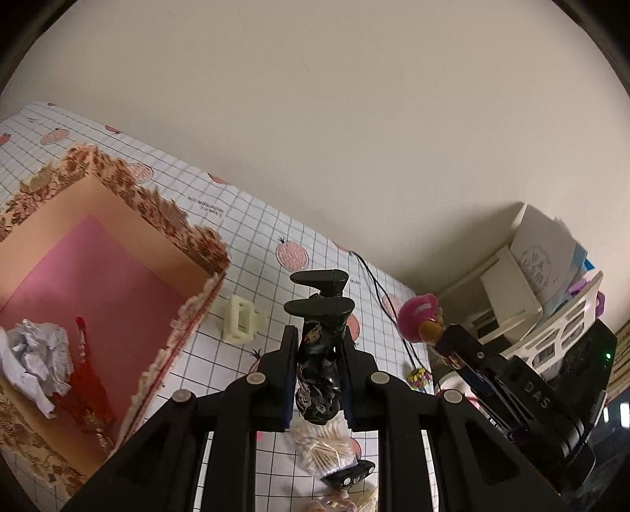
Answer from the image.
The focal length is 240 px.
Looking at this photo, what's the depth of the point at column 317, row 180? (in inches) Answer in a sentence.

Seen from the camera, the point at column 317, row 180 lies at a depth of 17.4 in.

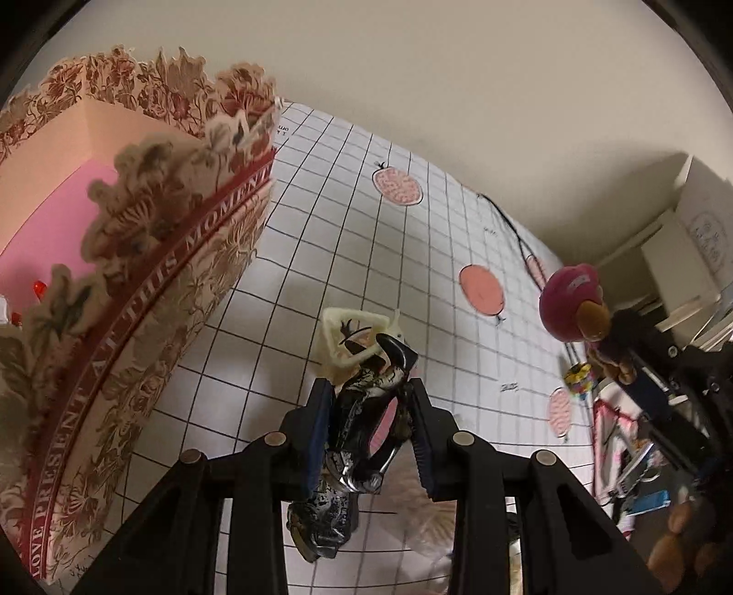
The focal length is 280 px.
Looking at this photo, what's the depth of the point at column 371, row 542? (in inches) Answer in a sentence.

Seen from the camera, the point at column 371, row 542 lies at a depth of 5.0 in.

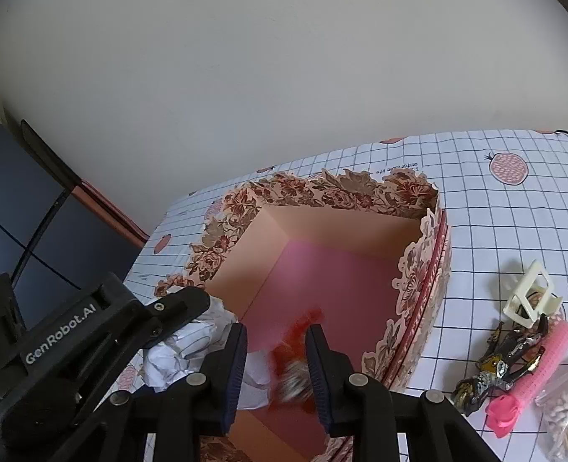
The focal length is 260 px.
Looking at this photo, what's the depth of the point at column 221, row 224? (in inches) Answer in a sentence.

Seen from the camera, the point at column 221, row 224 lies at a depth of 13.1 in.

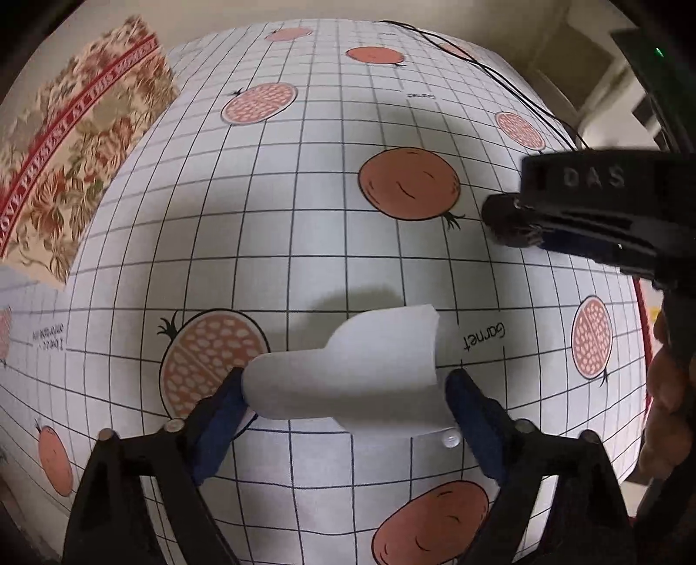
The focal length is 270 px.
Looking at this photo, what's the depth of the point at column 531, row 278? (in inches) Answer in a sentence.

Seen from the camera, the point at column 531, row 278 lies at a depth of 5.6 in.

